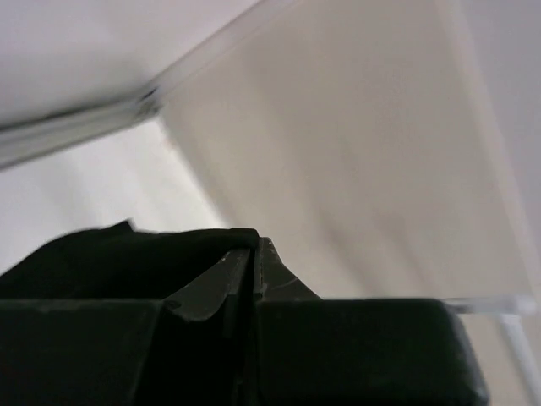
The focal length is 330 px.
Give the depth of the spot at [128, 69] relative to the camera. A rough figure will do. 539mm
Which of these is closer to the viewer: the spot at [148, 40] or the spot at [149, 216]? The spot at [148, 40]
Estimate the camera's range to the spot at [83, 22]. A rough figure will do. 336mm
